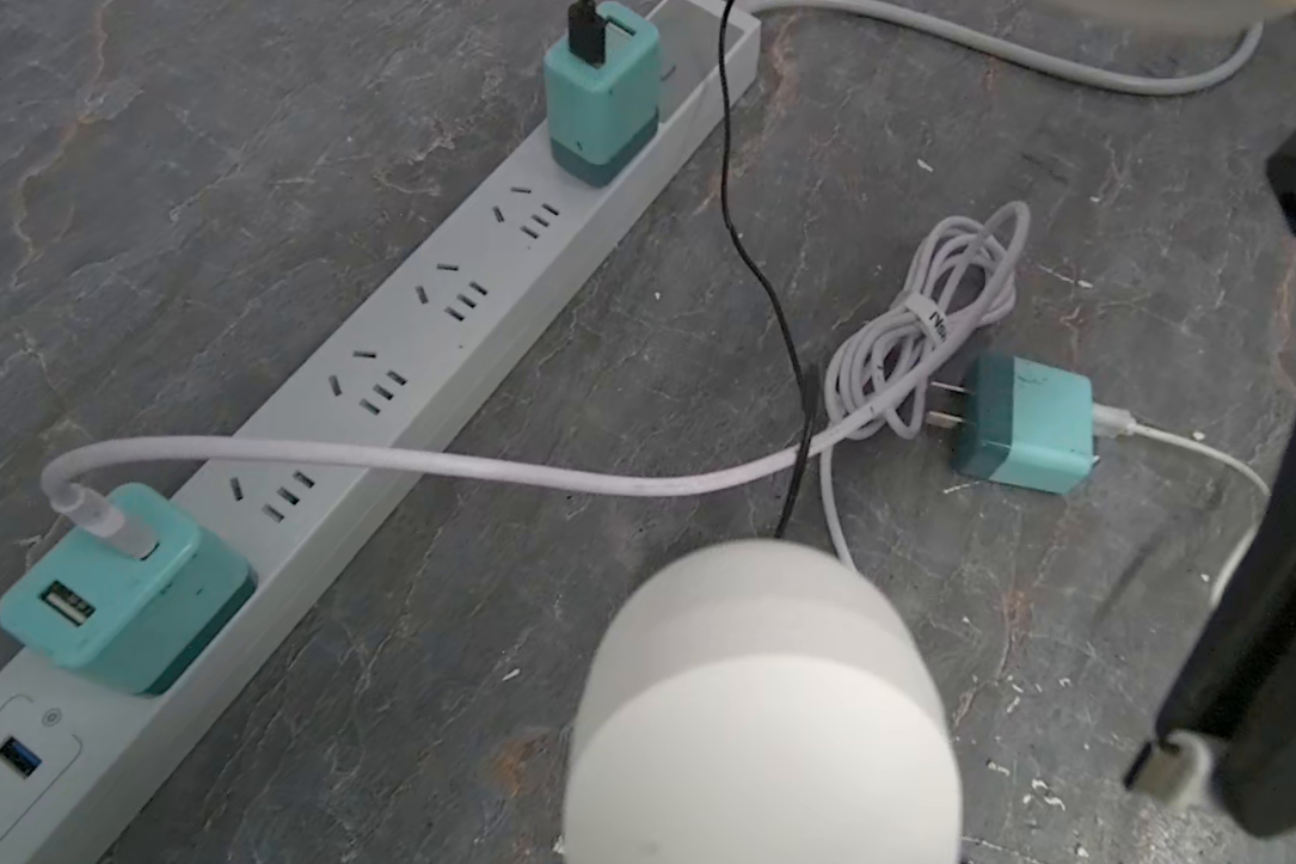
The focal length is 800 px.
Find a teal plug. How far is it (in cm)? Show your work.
Location: (116, 616)
Opposite edges: (62, 539), (196, 657)
Span in the image = sqrt((196 - 62)**2 + (657 - 539)**2) = 179 px
Physical span ~ 4.4 cm
Depth = focal length * physical span / span in the image = 800 * 4.4 / 179 = 19.7 cm
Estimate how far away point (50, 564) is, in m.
0.190
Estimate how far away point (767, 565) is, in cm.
8.8
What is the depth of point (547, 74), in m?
0.275
